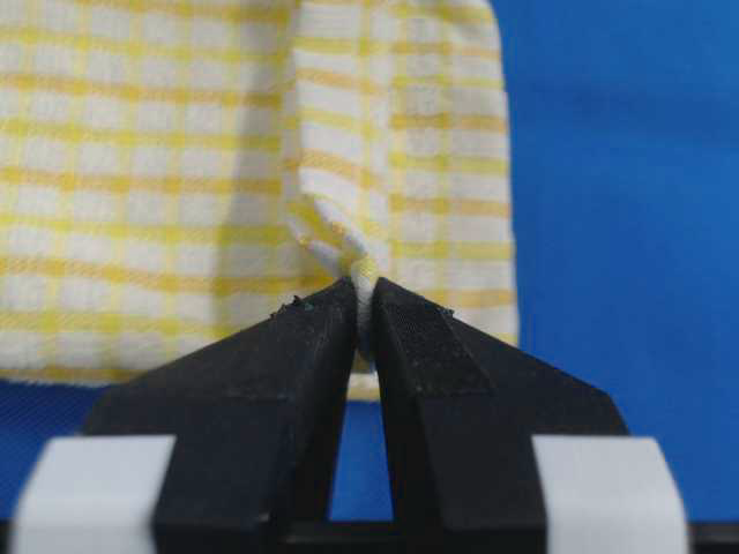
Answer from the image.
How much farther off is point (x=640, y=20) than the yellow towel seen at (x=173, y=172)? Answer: Point (x=640, y=20) sits deeper in the scene than the yellow towel seen at (x=173, y=172), by 4.3 cm.
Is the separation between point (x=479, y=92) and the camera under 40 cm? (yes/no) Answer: Yes
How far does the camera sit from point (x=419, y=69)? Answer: Point (x=419, y=69) lies at roughly 21.4 cm from the camera.
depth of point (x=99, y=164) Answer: Point (x=99, y=164) is at a depth of 19.6 cm.
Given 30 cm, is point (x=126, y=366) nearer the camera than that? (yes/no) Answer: Yes
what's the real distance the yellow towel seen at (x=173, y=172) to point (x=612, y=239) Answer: The estimated distance from point (x=612, y=239) to the yellow towel seen at (x=173, y=172) is 12.9 cm.
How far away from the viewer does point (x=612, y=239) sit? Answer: The distance between the camera and point (x=612, y=239) comes out to 21.9 cm.
